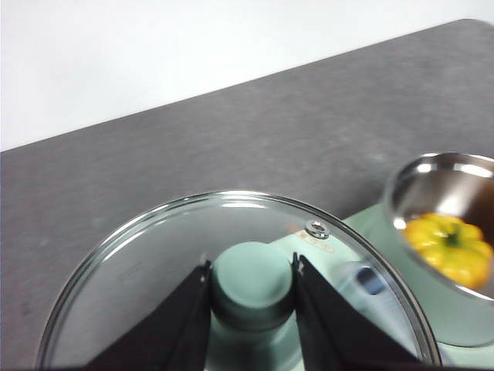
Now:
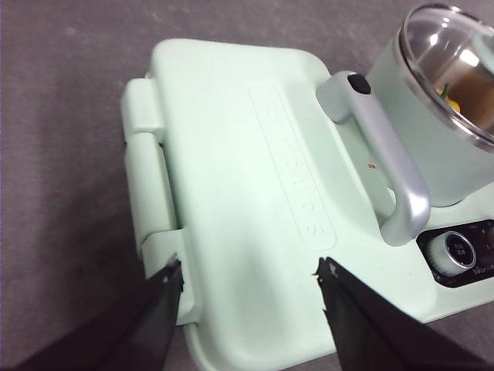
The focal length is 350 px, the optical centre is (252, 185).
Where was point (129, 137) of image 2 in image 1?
out of view
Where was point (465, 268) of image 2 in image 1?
out of view
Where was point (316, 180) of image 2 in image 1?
out of view
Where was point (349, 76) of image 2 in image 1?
[358, 275]
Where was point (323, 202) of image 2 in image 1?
out of view
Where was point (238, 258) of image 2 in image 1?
out of view
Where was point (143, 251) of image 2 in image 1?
out of view
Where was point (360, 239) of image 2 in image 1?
out of view
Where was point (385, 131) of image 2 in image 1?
hidden
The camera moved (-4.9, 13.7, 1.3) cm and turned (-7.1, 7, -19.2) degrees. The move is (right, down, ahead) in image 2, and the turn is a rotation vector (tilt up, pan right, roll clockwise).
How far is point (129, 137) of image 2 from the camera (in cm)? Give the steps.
Same point in image 1: out of view, so can't triangulate
Depth ~ 25.2 cm
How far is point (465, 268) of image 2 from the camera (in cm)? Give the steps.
Same point in image 1: out of view, so can't triangulate
Depth ~ 28.2 cm
